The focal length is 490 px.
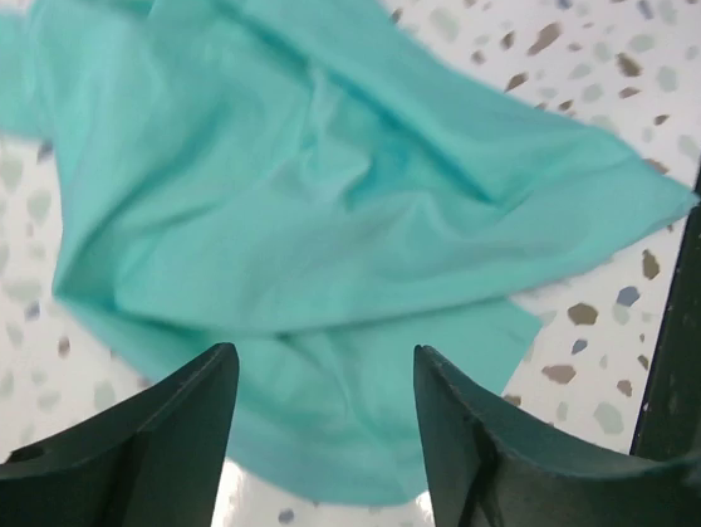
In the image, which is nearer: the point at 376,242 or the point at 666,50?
the point at 376,242

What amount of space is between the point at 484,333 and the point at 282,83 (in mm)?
215

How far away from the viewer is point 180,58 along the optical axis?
327mm

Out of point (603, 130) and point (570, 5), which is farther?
point (570, 5)

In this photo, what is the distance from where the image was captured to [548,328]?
0.310m

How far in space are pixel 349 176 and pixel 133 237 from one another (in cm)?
14.7

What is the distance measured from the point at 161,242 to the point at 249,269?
6.3 cm

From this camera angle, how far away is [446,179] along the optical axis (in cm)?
32.0

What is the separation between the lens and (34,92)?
337 millimetres

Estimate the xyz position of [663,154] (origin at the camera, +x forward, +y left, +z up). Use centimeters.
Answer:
(32.9, -21.1, 7.4)

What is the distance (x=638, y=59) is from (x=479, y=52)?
11.1 cm

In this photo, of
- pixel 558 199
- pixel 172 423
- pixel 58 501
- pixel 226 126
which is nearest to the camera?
pixel 58 501

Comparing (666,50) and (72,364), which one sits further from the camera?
(666,50)

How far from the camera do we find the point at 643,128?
1.088 feet

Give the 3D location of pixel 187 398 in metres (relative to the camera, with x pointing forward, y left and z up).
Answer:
(0.100, 0.033, -0.028)

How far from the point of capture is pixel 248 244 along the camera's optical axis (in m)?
0.312

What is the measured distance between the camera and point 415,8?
347 millimetres

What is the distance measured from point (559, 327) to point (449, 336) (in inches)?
2.80

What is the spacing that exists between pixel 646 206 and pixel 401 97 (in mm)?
164

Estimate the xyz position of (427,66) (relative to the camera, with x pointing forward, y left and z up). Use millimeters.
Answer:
(335, -53, 134)

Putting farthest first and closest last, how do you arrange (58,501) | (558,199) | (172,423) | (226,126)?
(226,126)
(558,199)
(172,423)
(58,501)

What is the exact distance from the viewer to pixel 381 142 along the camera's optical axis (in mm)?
315

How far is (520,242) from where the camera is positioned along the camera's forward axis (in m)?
0.295
